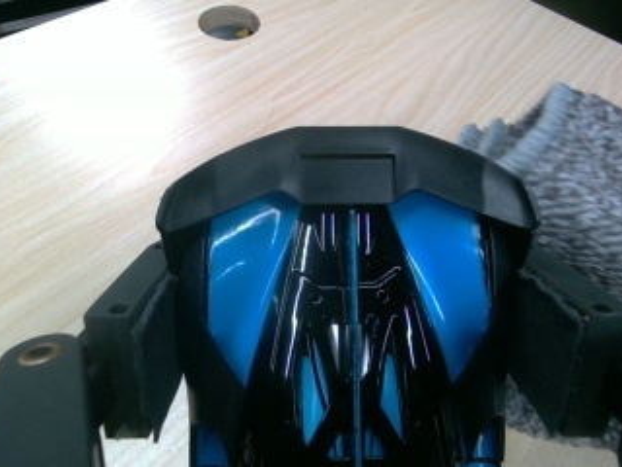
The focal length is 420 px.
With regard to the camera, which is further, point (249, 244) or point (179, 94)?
point (179, 94)

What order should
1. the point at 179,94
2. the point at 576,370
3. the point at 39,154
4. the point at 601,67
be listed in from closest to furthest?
the point at 576,370 → the point at 39,154 → the point at 179,94 → the point at 601,67

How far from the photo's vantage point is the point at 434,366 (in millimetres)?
72

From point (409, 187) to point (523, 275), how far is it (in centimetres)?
2.5

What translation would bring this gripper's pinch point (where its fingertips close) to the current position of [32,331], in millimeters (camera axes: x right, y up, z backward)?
(-136, -38, -77)

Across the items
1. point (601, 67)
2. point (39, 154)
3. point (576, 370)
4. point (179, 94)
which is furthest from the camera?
point (601, 67)

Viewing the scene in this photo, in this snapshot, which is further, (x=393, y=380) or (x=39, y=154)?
(x=39, y=154)

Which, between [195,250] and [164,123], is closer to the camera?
[195,250]

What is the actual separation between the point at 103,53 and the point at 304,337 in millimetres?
315

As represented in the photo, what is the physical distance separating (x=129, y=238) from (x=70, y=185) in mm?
52

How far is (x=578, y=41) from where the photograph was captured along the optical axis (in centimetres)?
37.9

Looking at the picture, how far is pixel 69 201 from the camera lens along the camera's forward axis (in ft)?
0.76

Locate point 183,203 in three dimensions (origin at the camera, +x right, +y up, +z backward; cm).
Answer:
(-2.2, 0.5, -7.2)

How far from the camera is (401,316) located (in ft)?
0.23

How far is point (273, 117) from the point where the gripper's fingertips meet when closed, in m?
0.19

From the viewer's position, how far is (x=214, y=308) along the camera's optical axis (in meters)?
0.07

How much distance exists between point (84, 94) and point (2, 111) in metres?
0.05

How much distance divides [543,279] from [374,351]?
31 mm

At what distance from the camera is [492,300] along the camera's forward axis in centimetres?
7.4

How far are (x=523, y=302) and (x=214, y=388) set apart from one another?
0.06 metres

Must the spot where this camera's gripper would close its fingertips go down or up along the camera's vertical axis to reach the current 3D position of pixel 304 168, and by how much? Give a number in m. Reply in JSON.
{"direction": "up", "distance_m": 0.019}

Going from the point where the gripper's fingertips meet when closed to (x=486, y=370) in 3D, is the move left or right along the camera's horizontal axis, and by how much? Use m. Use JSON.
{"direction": "right", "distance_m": 0.024}

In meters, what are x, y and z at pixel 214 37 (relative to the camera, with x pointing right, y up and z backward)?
(-0.077, 0.155, -0.331)

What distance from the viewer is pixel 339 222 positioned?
7.3 centimetres

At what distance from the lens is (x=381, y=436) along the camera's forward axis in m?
0.07

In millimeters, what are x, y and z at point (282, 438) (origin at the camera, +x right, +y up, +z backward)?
(-5, -35, -71)

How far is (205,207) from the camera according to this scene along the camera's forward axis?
72 millimetres
